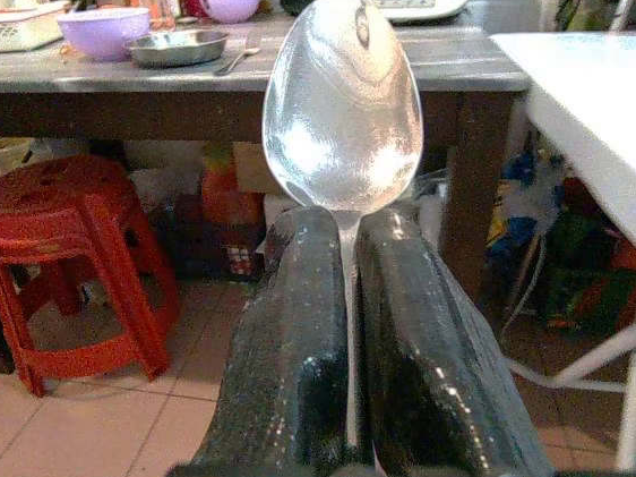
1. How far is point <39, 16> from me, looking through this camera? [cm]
About 83 cm from the camera.
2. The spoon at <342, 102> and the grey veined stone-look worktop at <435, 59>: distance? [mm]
My estimate is 533 mm.
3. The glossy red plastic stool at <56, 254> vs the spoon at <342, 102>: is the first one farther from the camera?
Yes.
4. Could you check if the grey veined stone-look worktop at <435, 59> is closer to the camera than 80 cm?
Yes.
